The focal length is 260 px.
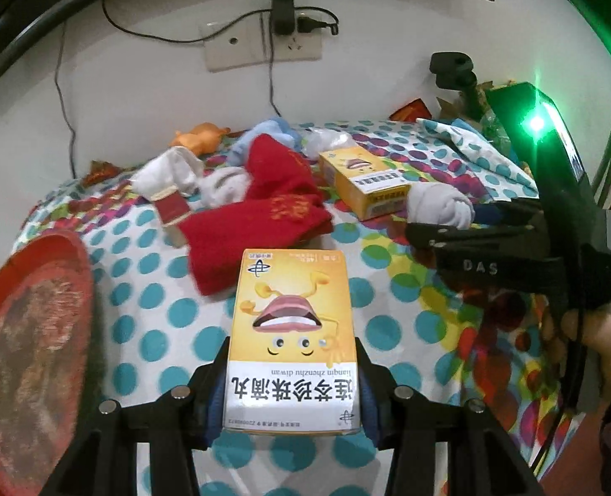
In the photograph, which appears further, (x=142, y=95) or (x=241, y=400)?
(x=142, y=95)

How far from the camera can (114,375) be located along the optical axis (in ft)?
0.41

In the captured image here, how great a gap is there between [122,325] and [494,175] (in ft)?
1.55

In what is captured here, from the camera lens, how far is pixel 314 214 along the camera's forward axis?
0.530 feet

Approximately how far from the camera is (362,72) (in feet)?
1.15

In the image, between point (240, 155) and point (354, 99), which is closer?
point (240, 155)

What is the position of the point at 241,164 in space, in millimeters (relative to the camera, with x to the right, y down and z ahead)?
(-64, -87, 250)

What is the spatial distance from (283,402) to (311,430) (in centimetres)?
1.5

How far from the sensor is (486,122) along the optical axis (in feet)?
1.17

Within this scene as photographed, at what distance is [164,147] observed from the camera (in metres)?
0.36

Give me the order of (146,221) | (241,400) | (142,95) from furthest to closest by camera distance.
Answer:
1. (142,95)
2. (146,221)
3. (241,400)

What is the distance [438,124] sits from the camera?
1.061 feet

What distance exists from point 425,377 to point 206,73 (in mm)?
435

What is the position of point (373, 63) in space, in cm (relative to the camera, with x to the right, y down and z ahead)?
(11.6, -31.2, 34.0)

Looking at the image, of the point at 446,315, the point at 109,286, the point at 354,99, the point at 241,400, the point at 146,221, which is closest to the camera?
the point at 241,400

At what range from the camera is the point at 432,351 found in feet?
0.46

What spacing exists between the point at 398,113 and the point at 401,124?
26 millimetres

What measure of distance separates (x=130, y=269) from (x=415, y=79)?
51.9cm

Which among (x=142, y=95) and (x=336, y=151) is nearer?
(x=336, y=151)

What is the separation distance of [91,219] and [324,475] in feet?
1.22

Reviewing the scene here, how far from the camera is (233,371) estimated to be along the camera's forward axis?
88 mm

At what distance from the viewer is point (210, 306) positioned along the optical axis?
16.6 cm

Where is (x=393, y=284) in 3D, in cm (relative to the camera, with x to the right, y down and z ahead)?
(6.3, 2.5, 17.6)
